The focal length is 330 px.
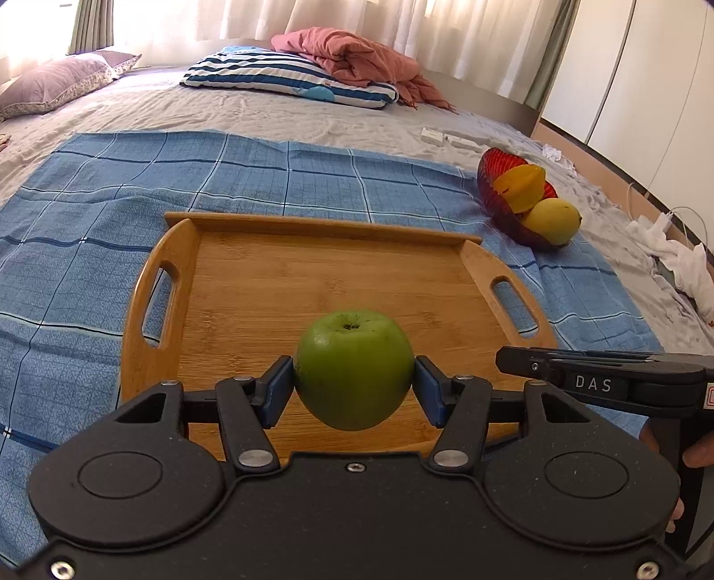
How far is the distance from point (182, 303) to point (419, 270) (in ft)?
0.799

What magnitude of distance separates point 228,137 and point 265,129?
167 mm

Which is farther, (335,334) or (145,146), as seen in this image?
(145,146)

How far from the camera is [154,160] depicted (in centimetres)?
42.7

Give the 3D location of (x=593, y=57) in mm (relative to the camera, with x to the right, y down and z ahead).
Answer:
(1119, -1055, 985)

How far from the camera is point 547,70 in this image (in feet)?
4.408

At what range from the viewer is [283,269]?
1.029 ft

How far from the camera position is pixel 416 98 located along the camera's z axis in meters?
1.268

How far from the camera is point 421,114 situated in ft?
3.564

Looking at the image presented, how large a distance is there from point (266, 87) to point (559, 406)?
3.551 ft

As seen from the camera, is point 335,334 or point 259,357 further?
point 259,357

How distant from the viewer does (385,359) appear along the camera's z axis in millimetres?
130

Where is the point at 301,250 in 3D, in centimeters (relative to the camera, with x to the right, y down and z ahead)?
(-5.6, -3.1, 33.9)

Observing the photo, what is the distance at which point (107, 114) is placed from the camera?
59.6cm

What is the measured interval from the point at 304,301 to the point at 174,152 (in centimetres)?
37.1

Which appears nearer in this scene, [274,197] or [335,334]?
[335,334]

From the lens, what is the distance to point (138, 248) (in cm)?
28.9

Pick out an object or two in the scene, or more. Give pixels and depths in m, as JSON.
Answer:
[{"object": "blue checked cloth", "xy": [89, 250], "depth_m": 0.261}, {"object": "striped pillow", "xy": [286, 78], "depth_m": 0.883}]
